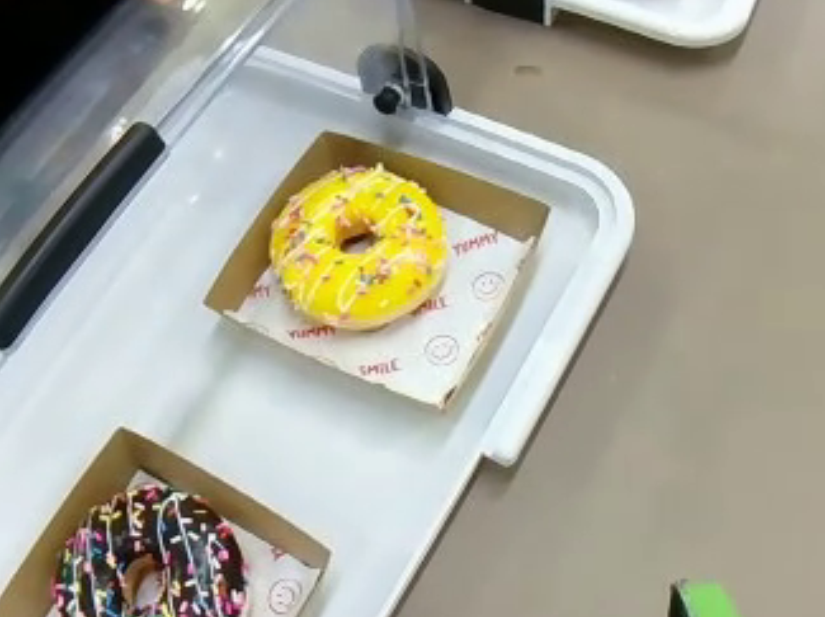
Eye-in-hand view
[request] is the yellow donut over 3in wide
Return JSON.
[reply] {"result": true}
[request] how far is it the yellow donut at (x=354, y=290) to the shallow square brown cardboard box at (x=21, y=610)
(in inches) No need to be exact. Return JSON.
[reply] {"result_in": 9}
[request] Estimate the camera's range to the shallow square brown cardboard box at (x=21, y=610). (in inches) No need to be exact. Return JSON.
[reply] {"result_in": 16}
